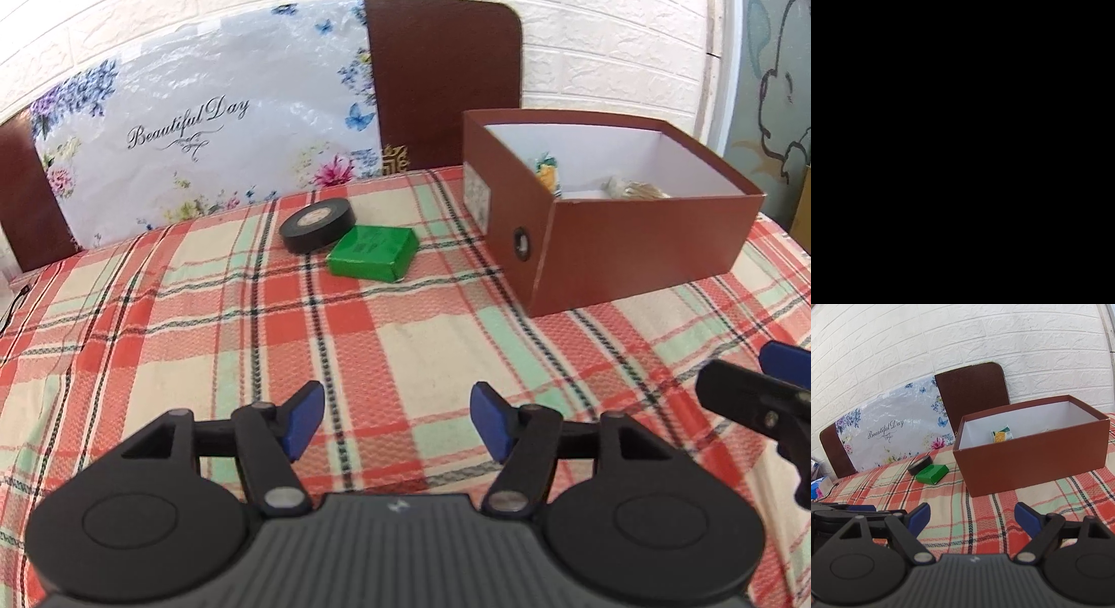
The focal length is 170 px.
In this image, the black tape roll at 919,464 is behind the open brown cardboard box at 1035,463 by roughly 6.7 inches.
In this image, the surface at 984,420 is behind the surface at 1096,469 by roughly 5.8 inches.
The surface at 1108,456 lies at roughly 10.6 inches from the camera.
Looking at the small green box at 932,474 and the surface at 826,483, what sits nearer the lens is the small green box at 932,474.
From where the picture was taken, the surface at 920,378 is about 19.7 inches away.
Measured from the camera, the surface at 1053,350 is 17.0 inches away.
